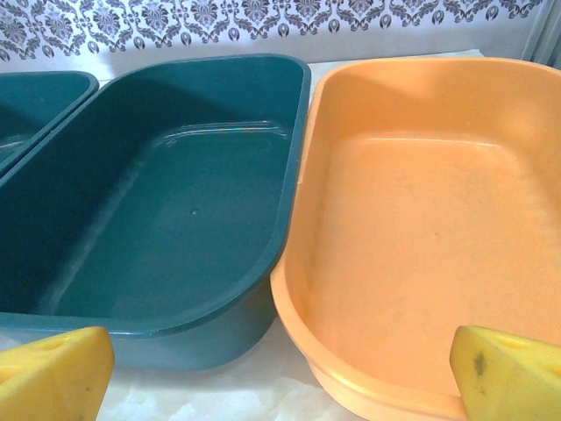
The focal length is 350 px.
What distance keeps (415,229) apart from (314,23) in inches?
11.89

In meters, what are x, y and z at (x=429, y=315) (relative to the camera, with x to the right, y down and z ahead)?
(0.076, 0.052, 0.175)

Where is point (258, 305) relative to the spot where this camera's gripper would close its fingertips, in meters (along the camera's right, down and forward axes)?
(-0.010, 0.001, 0.045)

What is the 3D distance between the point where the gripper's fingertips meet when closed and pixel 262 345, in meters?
0.088

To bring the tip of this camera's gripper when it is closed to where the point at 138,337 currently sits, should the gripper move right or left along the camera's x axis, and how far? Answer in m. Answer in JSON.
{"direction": "left", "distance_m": 0.048}

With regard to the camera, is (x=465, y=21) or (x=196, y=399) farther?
(x=465, y=21)

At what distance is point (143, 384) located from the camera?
16.7 centimetres

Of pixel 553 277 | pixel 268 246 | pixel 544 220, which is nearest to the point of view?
pixel 268 246

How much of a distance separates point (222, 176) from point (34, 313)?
0.148m

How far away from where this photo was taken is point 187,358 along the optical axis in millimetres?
142

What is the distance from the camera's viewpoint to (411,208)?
0.230 meters

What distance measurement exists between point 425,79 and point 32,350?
0.279 metres

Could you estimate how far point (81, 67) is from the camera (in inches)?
17.42

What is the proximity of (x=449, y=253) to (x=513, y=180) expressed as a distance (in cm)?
8.8

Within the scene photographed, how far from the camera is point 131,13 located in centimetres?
39.9

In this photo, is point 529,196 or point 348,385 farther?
point 529,196

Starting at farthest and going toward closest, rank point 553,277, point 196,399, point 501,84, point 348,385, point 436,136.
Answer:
point 436,136, point 501,84, point 553,277, point 196,399, point 348,385

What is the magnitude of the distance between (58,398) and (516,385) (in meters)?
0.095

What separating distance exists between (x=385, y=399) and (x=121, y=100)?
0.283 meters

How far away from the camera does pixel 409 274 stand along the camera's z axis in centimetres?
19.3

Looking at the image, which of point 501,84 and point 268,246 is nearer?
point 268,246

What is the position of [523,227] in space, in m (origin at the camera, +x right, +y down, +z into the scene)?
(0.149, 0.008, 0.210)

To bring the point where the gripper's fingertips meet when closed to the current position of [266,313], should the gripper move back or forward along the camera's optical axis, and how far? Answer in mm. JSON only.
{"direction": "forward", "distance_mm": 58}

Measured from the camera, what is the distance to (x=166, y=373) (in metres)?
0.170

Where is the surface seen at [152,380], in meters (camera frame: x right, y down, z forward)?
(-0.063, 0.081, 0.168)

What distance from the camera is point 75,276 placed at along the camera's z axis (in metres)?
0.213

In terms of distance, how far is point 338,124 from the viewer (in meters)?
0.271
